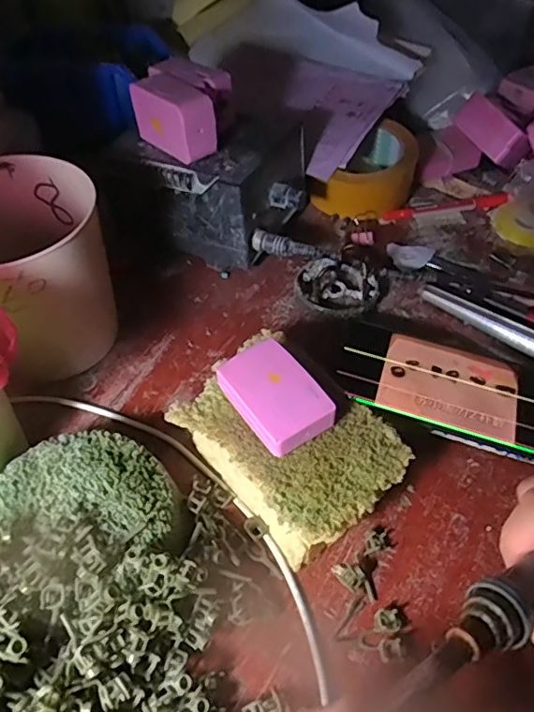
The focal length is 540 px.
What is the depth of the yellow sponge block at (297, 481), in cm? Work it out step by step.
Endpoints: (215, 363), (356, 524)
True size ≈ 13.6 cm
Size in pixels = √((356 − 215)² + (524 − 363)²) = 214 px
Distance from the camera = focal length × true size ÷ size in pixels = 540 × 13.6 ÷ 214 = 34.3 cm
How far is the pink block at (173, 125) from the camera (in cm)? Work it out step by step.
Endpoints: (175, 77), (175, 159)
True size ≈ 6.4 cm
Size in pixels = 159 − 77 = 82 px
Distance from the camera = focal length × true size ÷ size in pixels = 540 × 6.4 ÷ 82 = 42.1 cm
